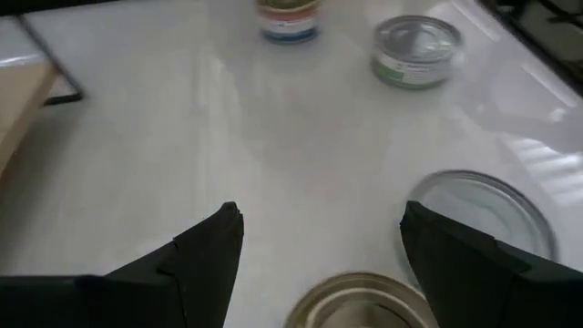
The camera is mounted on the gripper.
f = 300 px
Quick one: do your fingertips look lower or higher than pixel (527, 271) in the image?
Higher
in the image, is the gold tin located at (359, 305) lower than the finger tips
Yep
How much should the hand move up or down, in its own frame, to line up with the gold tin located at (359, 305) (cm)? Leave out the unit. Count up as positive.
-6.2
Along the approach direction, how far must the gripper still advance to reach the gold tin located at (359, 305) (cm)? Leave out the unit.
2.0
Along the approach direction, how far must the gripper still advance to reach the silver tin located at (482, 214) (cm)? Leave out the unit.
6.6
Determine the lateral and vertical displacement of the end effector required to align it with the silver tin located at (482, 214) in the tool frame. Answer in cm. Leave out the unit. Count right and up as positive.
10.7, -3.5
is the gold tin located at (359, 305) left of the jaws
Nope
